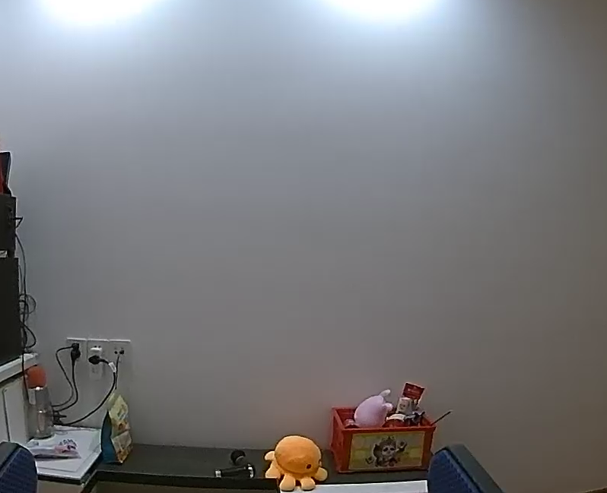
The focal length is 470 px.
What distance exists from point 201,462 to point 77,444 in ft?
1.44

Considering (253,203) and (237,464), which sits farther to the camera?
(253,203)

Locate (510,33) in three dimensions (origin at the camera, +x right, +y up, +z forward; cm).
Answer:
(92.1, 94.0, 175.2)

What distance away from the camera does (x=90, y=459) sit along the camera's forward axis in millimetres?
1247

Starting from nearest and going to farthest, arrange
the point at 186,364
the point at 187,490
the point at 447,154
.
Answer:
the point at 187,490 → the point at 186,364 → the point at 447,154

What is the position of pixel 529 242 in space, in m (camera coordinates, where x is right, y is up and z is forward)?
(0.902, 0.042, 1.715)

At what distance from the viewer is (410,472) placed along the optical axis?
1382 millimetres

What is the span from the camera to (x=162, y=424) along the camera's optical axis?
1.53m

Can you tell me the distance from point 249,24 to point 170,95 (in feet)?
1.33

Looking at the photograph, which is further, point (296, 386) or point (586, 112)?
point (586, 112)

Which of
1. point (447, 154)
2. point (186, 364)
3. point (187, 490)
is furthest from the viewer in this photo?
point (447, 154)

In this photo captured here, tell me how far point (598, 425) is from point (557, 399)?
12.74 inches

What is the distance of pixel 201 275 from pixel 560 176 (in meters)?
1.50

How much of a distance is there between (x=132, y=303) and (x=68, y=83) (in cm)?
88.7

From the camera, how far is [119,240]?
1546 mm

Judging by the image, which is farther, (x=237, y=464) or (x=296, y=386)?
(x=296, y=386)

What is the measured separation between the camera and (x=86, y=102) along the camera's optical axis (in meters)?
1.55

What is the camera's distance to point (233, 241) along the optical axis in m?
1.59

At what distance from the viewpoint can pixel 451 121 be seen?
169.9cm

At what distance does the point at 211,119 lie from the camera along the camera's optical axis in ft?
5.25

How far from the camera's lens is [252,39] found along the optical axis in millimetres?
1630

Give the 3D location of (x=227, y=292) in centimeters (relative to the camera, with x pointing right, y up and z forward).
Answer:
(-26.0, -15.5, 157.8)

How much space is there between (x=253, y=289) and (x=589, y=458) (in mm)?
1725
